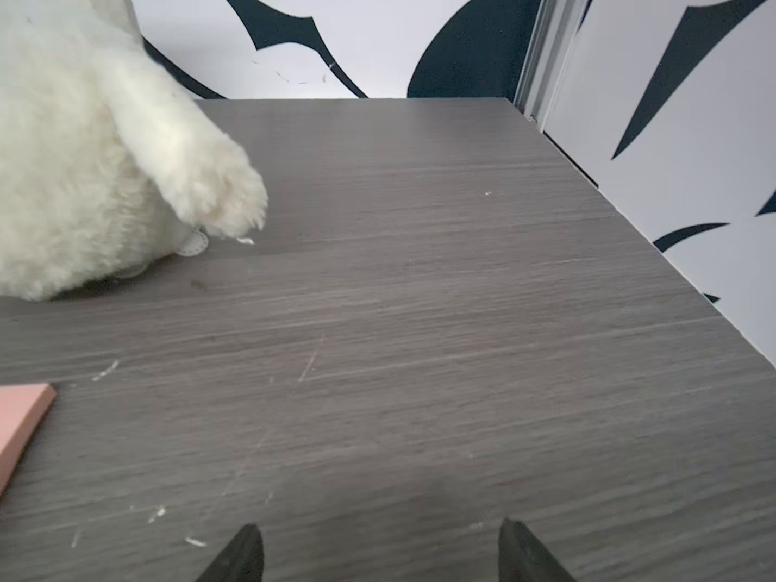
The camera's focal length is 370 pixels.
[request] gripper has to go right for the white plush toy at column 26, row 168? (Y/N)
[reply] N
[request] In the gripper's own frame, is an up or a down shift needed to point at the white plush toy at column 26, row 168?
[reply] Up
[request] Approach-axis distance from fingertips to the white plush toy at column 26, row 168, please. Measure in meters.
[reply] Approximately 0.078 m
